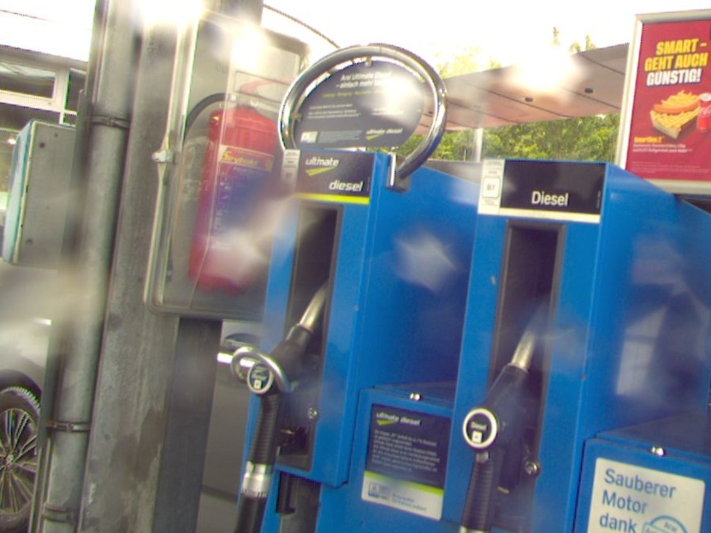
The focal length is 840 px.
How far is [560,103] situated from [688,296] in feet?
44.8

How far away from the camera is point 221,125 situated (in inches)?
76.6

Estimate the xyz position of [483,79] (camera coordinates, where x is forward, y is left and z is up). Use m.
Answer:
(13.65, -2.10, 2.95)

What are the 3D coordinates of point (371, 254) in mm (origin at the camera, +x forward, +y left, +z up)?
(1469, -32, 20)

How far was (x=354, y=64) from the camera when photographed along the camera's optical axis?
1.48 m

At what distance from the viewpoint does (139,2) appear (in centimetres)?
213

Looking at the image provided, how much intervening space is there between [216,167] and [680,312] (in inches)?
42.0

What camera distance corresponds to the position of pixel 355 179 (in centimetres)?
137

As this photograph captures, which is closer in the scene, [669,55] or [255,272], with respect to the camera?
[669,55]

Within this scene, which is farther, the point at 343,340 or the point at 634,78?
the point at 343,340

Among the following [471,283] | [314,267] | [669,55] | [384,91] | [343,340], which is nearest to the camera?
[669,55]

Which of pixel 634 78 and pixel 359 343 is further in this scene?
pixel 359 343

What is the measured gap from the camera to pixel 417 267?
147 centimetres

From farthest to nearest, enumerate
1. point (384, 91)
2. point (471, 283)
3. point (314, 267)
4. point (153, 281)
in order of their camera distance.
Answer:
point (153, 281), point (314, 267), point (471, 283), point (384, 91)

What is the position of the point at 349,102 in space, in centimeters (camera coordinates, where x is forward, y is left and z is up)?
(152, 1, 28)

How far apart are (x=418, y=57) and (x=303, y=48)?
73cm

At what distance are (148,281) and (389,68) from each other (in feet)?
2.99

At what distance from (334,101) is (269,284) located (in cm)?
68

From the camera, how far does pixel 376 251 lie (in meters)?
1.46

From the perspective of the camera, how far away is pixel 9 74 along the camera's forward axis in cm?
1582

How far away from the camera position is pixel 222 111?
5.96 ft

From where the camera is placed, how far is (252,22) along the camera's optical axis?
2024 millimetres

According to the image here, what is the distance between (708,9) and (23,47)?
14.0 metres
